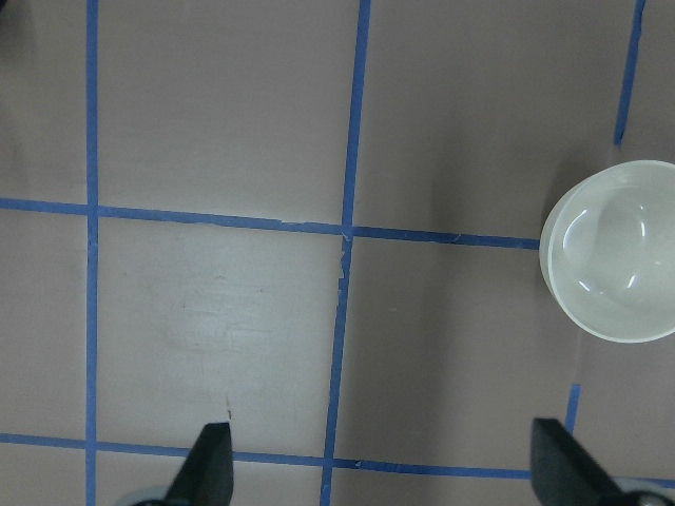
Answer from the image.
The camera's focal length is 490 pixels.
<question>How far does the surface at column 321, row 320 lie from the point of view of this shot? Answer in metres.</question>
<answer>0.472</answer>
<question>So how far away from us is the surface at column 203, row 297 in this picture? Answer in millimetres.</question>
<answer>467</answer>
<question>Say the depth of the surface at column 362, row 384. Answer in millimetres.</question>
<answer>482</answer>
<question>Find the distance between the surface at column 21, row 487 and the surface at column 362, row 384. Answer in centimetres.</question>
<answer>36.5</answer>
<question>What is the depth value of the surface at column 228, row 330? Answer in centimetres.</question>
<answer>47.3</answer>
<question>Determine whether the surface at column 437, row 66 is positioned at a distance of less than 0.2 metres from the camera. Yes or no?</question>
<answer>No</answer>
